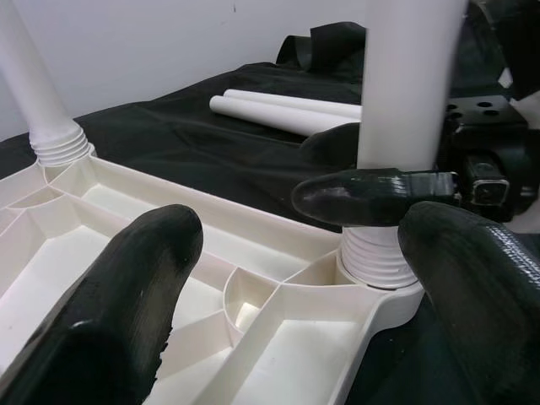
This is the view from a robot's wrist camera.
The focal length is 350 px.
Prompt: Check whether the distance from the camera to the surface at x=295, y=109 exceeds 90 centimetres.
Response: No.

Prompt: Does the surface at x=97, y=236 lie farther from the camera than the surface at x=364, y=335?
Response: Yes.

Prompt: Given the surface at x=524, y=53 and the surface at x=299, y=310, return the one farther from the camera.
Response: The surface at x=299, y=310.

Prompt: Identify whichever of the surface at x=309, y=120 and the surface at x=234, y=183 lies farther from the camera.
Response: The surface at x=309, y=120.

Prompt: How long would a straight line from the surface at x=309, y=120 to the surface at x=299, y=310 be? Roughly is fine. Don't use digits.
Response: Twenty-five centimetres.

